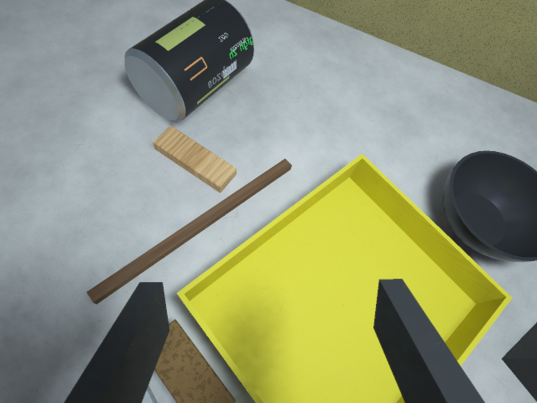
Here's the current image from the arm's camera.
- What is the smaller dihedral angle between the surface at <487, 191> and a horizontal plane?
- About 42°.
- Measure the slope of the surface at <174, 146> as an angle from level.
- About 0°.
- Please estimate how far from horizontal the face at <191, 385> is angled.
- About 0°.
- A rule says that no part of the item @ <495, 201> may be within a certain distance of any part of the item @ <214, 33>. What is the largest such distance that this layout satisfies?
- About 22 centimeters.
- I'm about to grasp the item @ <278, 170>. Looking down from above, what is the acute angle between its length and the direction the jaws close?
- About 40°.
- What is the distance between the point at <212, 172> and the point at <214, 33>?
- About 13 centimeters.
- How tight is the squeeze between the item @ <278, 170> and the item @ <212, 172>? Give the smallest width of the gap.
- About 1 centimeter.
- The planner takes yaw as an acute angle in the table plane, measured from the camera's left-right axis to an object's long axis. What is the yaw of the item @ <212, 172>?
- About 34°.
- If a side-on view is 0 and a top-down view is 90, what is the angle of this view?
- About 64°.
